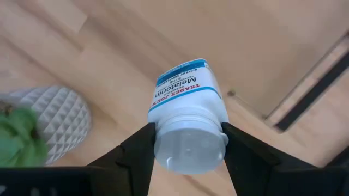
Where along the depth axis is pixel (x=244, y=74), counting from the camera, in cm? 18.3cm
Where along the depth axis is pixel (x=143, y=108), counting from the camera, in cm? 35.3cm
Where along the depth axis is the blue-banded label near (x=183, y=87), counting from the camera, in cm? 11.4cm
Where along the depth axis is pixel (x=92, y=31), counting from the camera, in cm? 33.1cm
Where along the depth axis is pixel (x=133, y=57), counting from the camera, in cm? 33.4cm
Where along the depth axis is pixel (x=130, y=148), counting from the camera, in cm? 7.1cm
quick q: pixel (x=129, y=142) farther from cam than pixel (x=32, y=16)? No
